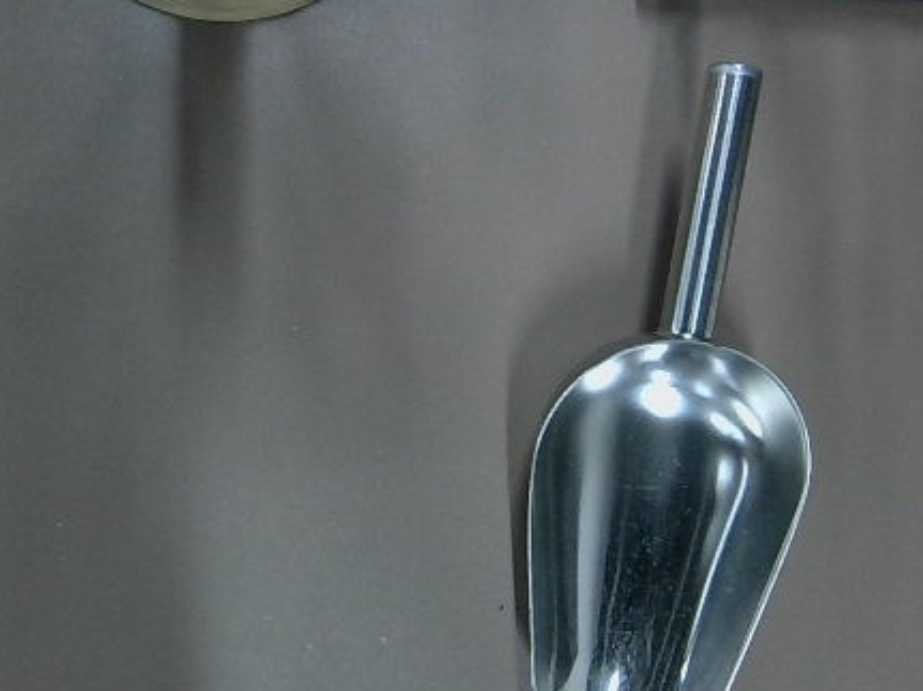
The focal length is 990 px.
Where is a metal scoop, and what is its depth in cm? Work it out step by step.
Location: (671, 461)
Endpoints: (597, 364), (808, 448)
Size in pixels = √((808 − 597)² + (448 − 364)²) = 227 px
Physical size ≈ 7.9 cm
Distance = focal length × physical size ÷ size in pixels = 990 × 7.9 ÷ 227 = 34.5 cm
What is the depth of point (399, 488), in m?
0.37
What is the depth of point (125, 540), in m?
0.36
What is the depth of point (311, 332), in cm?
37.0
